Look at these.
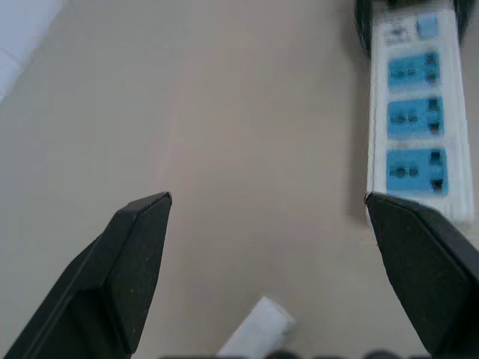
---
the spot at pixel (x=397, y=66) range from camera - 21.5 cm
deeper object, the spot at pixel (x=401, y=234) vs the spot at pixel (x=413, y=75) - the spot at pixel (x=413, y=75)
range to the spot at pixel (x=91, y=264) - 6.1 cm
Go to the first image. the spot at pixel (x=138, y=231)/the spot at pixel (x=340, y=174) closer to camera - the spot at pixel (x=138, y=231)
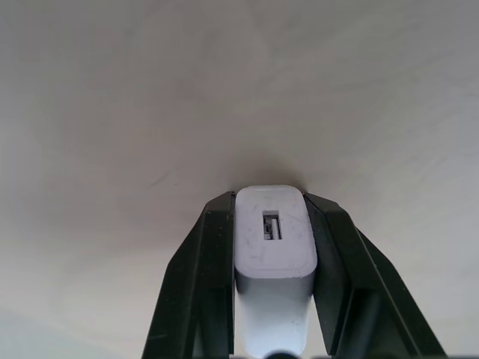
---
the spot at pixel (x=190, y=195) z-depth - 10.1 cm
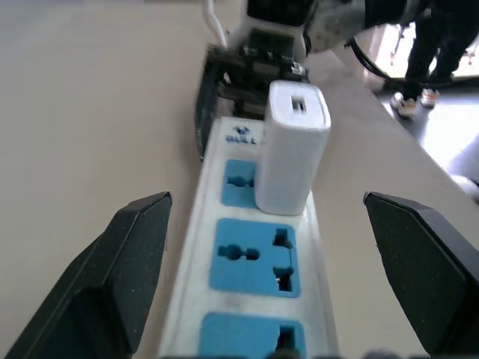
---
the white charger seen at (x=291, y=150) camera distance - 11.3 cm
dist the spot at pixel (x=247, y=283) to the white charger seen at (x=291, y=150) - 5.2 cm
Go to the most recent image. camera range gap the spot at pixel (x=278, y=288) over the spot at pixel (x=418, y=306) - 3.2 cm
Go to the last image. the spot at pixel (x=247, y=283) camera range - 10.6 cm
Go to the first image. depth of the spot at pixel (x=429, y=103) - 19.4 cm
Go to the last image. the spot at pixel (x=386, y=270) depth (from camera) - 9.0 cm
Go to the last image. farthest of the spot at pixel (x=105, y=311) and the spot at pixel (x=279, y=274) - the spot at pixel (x=279, y=274)
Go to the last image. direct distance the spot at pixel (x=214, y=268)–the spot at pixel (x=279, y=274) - 2.5 cm
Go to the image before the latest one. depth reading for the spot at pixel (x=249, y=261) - 7.5 cm
